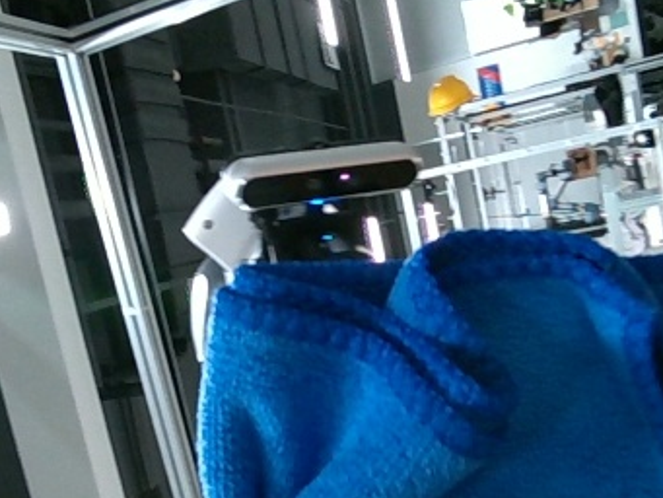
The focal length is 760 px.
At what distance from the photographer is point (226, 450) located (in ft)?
0.456

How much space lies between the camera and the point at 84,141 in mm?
1268

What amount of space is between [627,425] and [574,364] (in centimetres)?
1.5

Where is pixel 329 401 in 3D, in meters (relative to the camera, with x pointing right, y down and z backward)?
(0.000, 0.029, -0.141)

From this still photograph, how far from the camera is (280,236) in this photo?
12.31 inches

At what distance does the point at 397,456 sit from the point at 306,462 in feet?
0.060

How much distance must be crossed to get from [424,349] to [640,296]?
45mm

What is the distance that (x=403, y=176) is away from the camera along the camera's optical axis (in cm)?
30.7

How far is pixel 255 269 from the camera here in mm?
150

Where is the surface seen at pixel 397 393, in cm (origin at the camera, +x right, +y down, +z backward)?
(1.2, 2.7, -13.6)

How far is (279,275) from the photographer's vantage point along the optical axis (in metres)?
0.150

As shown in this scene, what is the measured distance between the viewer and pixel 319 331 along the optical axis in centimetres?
14.1

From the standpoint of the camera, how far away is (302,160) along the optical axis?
0.304 meters

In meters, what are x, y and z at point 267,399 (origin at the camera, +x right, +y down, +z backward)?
(-0.012, 0.029, -0.140)

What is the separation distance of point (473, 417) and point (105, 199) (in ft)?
3.998

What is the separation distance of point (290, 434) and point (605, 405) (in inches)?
2.47

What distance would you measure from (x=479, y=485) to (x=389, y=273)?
0.151 feet

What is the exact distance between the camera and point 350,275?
0.511ft
